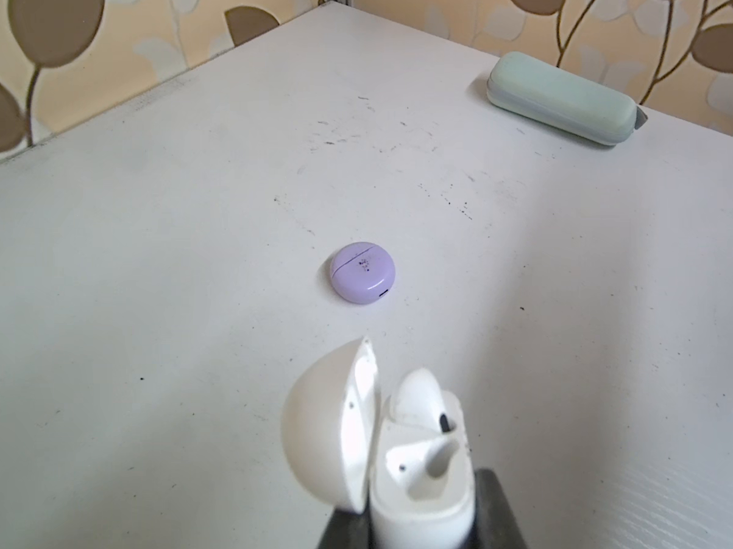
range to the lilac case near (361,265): 31 cm
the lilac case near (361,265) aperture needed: 5 cm
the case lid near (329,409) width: 2 cm
